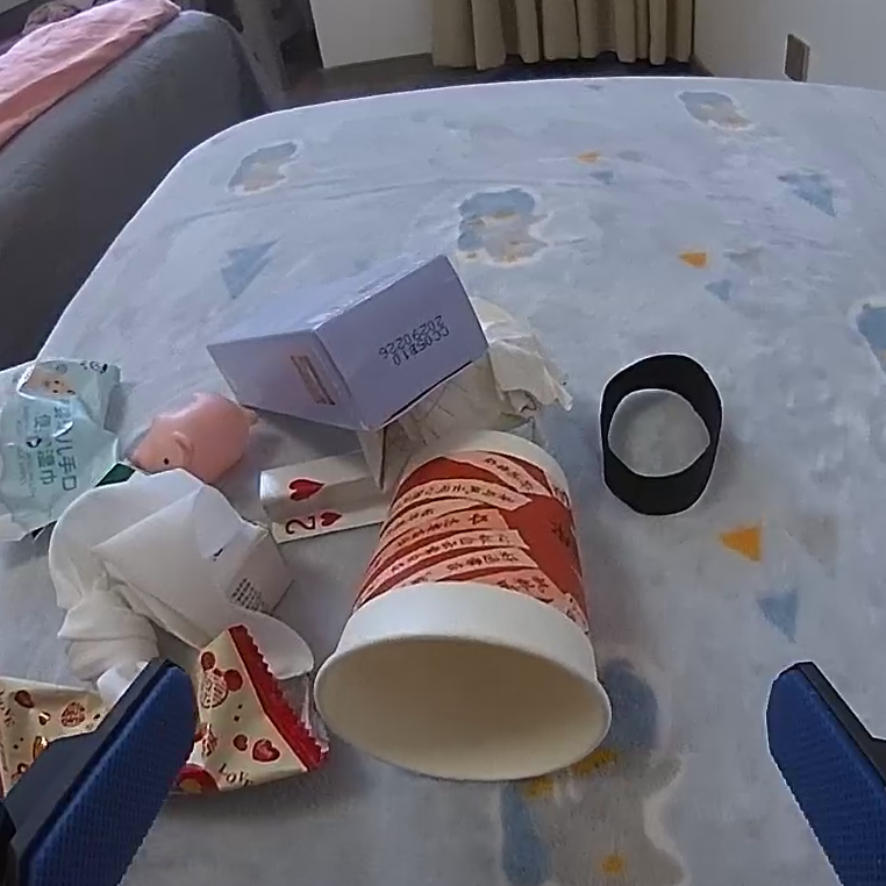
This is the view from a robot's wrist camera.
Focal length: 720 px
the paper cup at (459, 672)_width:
5.8 cm
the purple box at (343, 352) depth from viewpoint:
17.3 cm
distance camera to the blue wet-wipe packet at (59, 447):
26.5 cm
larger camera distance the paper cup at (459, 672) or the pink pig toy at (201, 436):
the pink pig toy
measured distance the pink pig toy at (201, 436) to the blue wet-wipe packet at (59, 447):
7.5 cm
